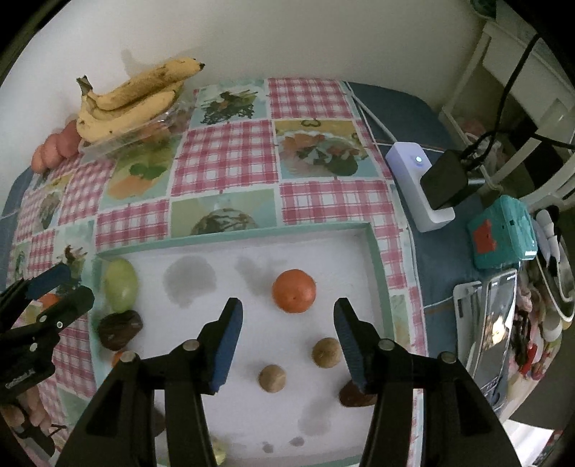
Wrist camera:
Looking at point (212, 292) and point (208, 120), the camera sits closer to point (212, 292).
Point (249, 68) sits 11.4 inches from the camera.
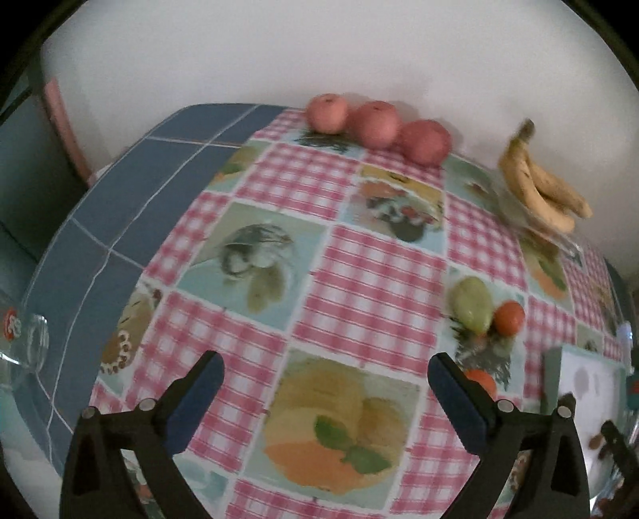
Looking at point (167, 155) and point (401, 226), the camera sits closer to point (401, 226).
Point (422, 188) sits 11.4 inches from the camera.
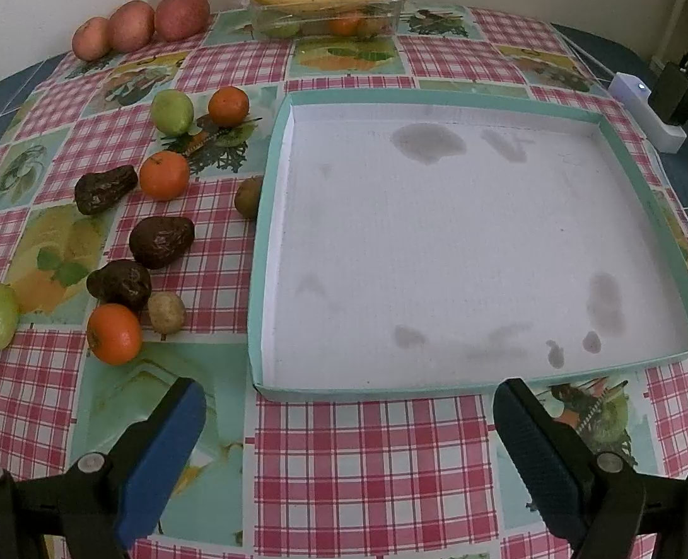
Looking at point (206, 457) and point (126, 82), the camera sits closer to point (206, 457).
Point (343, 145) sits 11.5 inches from the camera.
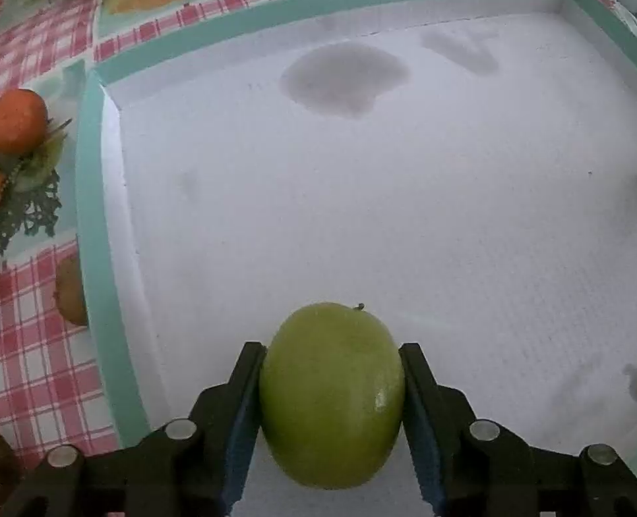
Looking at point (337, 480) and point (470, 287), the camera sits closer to point (337, 480).
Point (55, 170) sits 6.6 inches from the camera.
